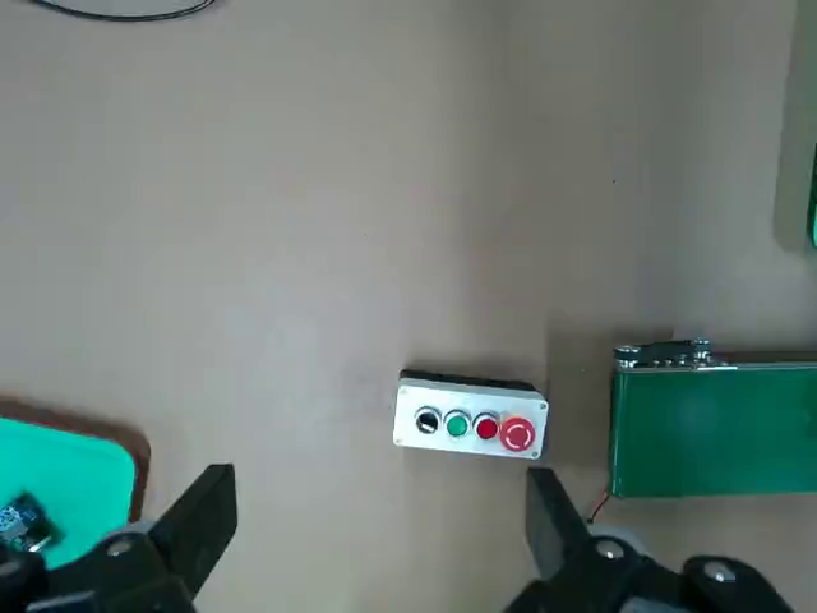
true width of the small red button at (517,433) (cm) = 3.9
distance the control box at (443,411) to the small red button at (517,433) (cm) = 8.4
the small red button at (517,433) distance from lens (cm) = 53.9
